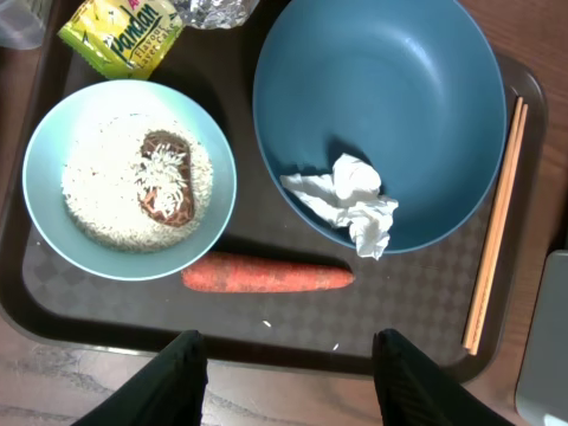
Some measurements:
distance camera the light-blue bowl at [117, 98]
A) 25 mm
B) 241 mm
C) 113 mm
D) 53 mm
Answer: B) 241 mm
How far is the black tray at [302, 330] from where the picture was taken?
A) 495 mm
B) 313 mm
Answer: B) 313 mm
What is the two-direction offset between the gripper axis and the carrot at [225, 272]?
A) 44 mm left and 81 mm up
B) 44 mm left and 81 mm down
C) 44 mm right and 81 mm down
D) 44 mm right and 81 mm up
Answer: B) 44 mm left and 81 mm down
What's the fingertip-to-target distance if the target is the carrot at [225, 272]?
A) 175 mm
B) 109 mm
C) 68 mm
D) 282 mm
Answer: A) 175 mm
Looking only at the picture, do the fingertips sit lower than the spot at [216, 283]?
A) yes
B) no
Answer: A) yes
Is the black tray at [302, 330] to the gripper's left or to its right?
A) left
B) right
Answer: B) right
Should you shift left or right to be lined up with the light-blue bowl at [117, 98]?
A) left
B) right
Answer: A) left
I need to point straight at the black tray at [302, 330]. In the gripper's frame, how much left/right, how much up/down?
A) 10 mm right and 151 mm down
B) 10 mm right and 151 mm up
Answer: A) 10 mm right and 151 mm down
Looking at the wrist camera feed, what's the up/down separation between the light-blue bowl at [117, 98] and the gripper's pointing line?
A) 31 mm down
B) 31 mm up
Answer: B) 31 mm up
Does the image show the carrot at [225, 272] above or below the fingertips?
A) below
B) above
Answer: B) above
